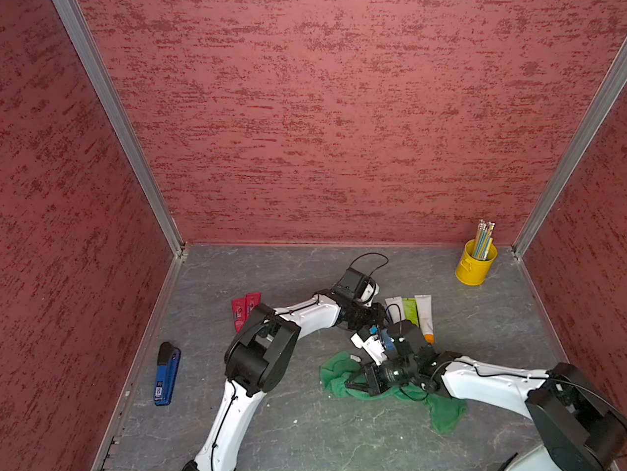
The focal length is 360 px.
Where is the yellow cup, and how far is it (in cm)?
(471, 271), 108.1 cm
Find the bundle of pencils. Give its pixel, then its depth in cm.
(486, 229), 105.4 cm
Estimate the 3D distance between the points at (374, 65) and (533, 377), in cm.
72.2
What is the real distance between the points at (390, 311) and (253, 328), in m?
0.540
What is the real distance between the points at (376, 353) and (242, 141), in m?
0.658
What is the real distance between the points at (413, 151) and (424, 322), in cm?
47.5
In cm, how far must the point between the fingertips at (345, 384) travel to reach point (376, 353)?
11.1
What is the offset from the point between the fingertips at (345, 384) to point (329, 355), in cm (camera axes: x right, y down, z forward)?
-4.1, -3.8, 13.7
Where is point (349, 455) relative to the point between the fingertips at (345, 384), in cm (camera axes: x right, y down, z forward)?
0.8, 15.5, -2.5
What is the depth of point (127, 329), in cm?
97.9
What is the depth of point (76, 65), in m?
0.784
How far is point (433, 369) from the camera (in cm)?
66.3
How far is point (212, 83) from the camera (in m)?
0.853
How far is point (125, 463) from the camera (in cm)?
80.2
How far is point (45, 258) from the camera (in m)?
0.697
